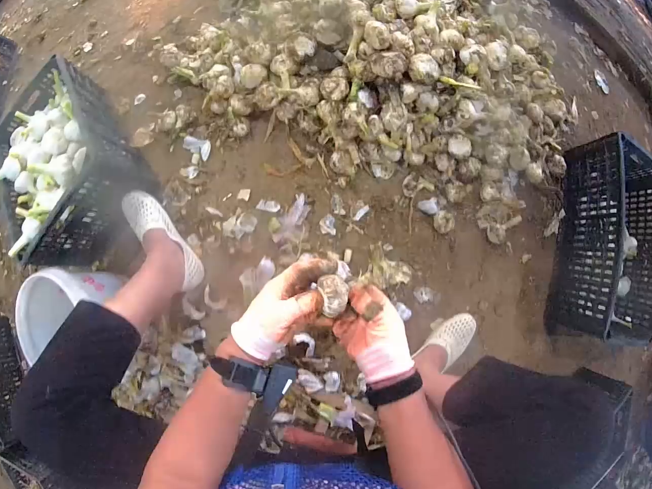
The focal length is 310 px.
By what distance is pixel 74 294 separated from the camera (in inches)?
15.25

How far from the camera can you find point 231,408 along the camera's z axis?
0.306 metres

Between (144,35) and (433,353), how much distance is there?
1108 mm

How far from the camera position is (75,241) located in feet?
1.628

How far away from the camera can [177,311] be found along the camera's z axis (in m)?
0.610

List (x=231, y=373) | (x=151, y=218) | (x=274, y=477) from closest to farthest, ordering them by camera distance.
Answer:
(x=274, y=477)
(x=231, y=373)
(x=151, y=218)

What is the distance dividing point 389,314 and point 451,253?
1.065 feet

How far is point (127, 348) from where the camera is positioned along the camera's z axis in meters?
0.399

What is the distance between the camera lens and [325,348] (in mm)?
595

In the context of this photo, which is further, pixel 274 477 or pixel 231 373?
pixel 231 373

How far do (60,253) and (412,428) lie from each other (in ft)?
2.344

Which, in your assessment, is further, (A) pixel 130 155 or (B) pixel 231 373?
(A) pixel 130 155

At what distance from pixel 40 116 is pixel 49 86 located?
0.138 metres

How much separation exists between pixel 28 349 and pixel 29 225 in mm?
254

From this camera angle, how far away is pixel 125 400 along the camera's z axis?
0.497m

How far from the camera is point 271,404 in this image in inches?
13.56

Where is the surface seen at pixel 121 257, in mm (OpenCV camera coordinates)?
(-518, 33, 668)

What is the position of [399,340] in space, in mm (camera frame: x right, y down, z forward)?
(89, 113, 351)

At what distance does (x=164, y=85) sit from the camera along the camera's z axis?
0.624 meters

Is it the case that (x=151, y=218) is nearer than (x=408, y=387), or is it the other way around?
(x=408, y=387)

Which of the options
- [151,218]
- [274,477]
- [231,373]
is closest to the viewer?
[274,477]

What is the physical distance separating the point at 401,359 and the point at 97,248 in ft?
2.186

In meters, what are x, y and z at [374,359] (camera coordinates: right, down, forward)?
(0.058, 0.132, 0.340)
